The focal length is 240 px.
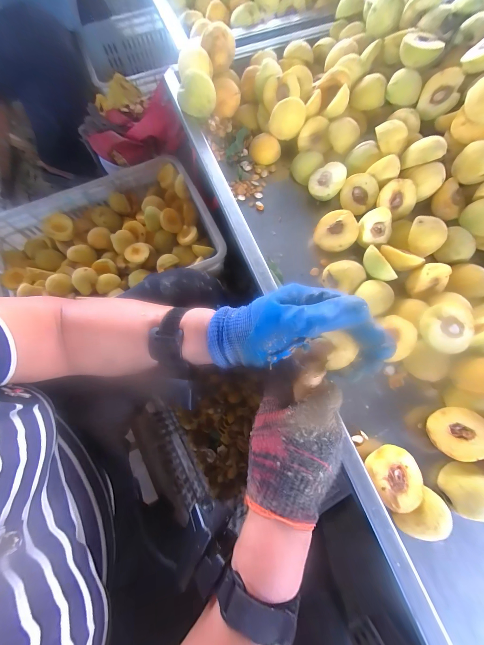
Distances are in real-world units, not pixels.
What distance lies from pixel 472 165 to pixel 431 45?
0.207 meters

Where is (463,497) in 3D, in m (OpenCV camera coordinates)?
(0.254, 0.202, 0.275)

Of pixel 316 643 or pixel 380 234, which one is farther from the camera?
pixel 380 234

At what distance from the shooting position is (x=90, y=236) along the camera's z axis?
2.041 ft

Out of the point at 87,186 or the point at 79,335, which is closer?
the point at 79,335

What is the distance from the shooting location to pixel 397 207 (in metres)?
0.404

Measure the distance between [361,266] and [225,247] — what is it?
12.05 inches

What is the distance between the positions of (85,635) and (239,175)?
0.579m

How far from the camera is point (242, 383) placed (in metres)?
0.623

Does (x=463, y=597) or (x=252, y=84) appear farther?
(x=252, y=84)

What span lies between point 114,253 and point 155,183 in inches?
8.90

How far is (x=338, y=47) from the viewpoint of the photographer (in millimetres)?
476

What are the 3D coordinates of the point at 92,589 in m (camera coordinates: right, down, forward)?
(-0.124, 0.221, 0.190)

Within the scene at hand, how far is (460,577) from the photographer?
0.886ft

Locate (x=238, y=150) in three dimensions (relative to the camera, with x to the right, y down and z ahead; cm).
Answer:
(-0.7, -32.1, 45.8)

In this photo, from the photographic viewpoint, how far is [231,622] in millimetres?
161

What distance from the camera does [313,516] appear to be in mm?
189

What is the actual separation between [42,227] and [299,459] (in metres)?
0.812

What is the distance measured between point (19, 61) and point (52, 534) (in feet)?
3.282

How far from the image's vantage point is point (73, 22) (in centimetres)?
60.8

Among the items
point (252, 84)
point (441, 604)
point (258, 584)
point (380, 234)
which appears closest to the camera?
point (258, 584)

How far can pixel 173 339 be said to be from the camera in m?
0.234

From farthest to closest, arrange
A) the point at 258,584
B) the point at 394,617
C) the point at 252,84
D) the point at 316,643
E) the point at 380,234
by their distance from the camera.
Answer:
1. the point at 394,617
2. the point at 252,84
3. the point at 380,234
4. the point at 316,643
5. the point at 258,584
